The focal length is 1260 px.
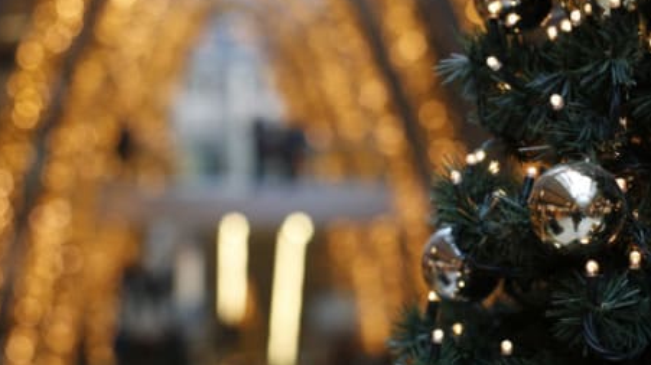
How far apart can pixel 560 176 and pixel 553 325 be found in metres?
0.27

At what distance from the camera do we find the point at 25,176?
8232 mm

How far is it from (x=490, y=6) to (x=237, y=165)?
15.1 meters

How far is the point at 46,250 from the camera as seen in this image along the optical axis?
9.47 m

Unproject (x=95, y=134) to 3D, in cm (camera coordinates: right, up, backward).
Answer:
(-204, 42, -1130)

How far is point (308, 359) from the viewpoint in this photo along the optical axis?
48.3ft

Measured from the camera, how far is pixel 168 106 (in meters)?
21.1

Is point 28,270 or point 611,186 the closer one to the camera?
point 611,186

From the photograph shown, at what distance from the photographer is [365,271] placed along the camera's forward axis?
15.7m

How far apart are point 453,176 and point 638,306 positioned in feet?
1.42

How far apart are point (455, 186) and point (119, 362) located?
35.3 feet

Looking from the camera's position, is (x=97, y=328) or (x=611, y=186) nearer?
(x=611, y=186)

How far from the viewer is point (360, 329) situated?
1636 centimetres

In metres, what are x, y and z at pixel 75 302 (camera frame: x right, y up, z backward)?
(-2.33, -1.12, -11.79)

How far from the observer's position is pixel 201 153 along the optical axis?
58.7ft

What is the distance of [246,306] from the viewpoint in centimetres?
1914

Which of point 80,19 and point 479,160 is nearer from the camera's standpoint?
point 479,160

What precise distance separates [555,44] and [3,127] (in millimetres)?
5864

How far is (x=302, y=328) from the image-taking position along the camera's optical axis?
1938 centimetres

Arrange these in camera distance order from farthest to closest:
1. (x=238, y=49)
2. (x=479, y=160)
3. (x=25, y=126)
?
(x=238, y=49) > (x=25, y=126) > (x=479, y=160)

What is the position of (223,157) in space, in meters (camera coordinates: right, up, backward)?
(-1.41, 0.34, -17.43)

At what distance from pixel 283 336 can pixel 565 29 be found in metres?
16.6

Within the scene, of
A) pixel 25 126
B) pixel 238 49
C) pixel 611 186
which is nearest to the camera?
pixel 611 186
